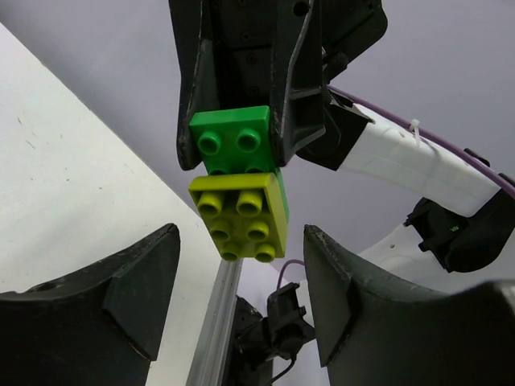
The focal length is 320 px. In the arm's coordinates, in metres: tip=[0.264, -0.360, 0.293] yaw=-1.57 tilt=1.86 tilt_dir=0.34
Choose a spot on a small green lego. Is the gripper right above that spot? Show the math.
Small green lego: pixel (240, 207)
Spot straight below the gripper: (240, 231)
Error right in the image ≈ -0.016 m
Error up in the image ≈ -0.019 m (measured in the arm's xy plane; from this camera angle, the point appears above the landing spot)
Image right, in the arm's axes = (cos(yaw), sin(yaw)) = (cos(-1.57), sin(-1.57)) = (0.001, -1.000)
Image up, in the arm's axes = (-sin(yaw), cos(yaw)) = (1.000, 0.001)
Move = error right × image right + error up × image up = -0.016 × (0.001, -1.000) + (-0.019) × (1.000, 0.001) = (-0.019, 0.016) m
Goal = tip + move = (0.264, -0.360) + (-0.019, 0.016) = (0.245, -0.344) m
Length of the move = √((-0.019)² + 0.016²) = 0.025 m
Lined up (within 0.02 m)? 0.025 ≥ 0.02, so no
